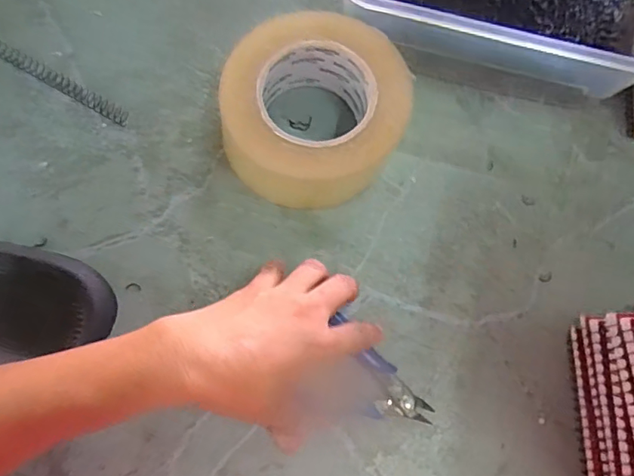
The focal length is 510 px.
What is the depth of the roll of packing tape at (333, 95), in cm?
37.2
